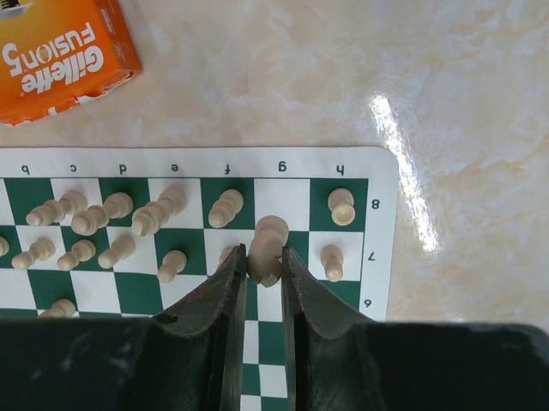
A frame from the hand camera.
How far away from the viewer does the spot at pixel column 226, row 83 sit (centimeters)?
Looking through the camera, the spot at pixel column 226, row 83 is about 20.9 cm away.
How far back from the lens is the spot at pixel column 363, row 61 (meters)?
From the lens, the spot at pixel column 363, row 61 is about 0.197 m away.
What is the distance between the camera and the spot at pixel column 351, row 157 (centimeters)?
The range from the camera to the spot at pixel column 351, row 157 is 21.3 cm.
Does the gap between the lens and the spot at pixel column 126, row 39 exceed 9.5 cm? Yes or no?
yes
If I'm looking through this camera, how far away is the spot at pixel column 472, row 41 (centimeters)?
Along the camera's viewing axis, the spot at pixel column 472, row 41 is 18.8 cm out.
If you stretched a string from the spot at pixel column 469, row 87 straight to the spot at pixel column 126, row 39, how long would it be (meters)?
The actual distance between the spot at pixel column 469, row 87 and the spot at pixel column 126, row 39 is close to 0.206 m.
